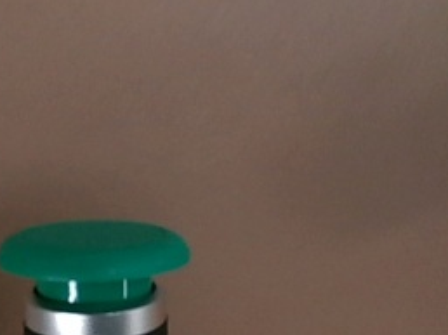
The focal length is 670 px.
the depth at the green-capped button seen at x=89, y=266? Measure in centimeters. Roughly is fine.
12 cm.
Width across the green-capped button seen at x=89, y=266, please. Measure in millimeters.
34 mm.
